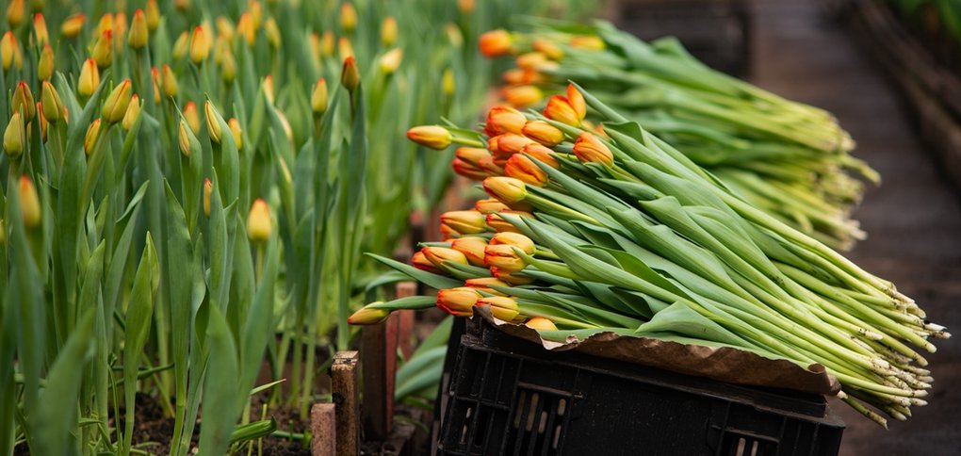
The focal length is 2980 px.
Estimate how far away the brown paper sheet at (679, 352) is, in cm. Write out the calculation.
Opposite edges: (497, 327), (840, 384)
Actual size ~ 34.9 cm
Size in pixels = sqrt((840 - 497)**2 + (384 - 327)**2) = 348 px
Distance from the camera = focal length * actual size / size in pixels = 2980 * 34.9 / 348 = 298.9 cm
